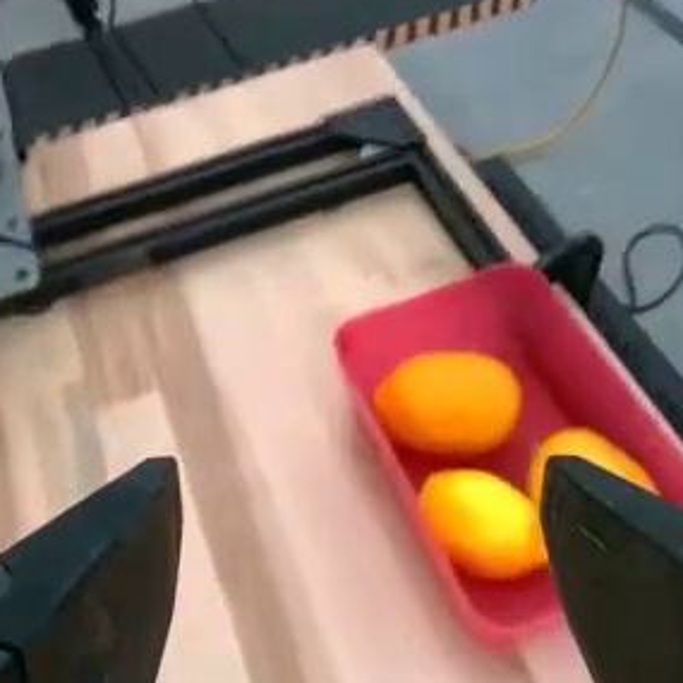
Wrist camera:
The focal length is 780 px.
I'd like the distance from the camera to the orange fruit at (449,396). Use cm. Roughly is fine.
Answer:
about 42 cm
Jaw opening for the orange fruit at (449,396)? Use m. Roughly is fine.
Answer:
about 0.06 m
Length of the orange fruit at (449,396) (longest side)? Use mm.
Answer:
about 77 mm
